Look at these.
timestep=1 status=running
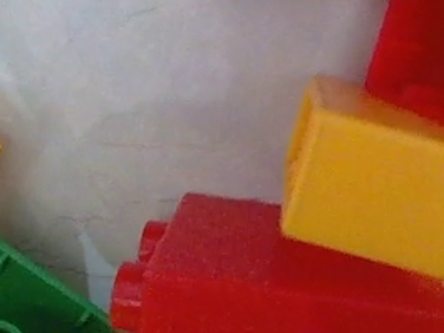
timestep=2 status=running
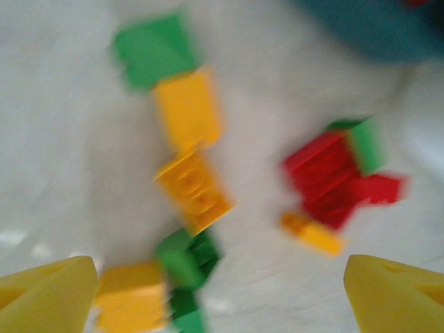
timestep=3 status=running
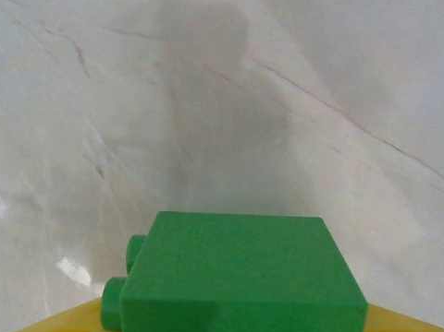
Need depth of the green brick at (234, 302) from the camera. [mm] 55
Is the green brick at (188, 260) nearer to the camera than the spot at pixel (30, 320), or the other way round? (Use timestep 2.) spot at pixel (30, 320)
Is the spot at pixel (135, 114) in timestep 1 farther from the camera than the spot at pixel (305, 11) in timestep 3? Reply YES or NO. YES
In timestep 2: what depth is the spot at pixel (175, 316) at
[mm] 178
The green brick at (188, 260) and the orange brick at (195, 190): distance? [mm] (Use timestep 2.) 44
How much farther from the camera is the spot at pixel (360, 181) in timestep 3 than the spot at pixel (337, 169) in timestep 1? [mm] 27
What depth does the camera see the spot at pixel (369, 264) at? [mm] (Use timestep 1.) 87
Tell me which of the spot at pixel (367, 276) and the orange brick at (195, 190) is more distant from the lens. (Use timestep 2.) orange brick at (195, 190)
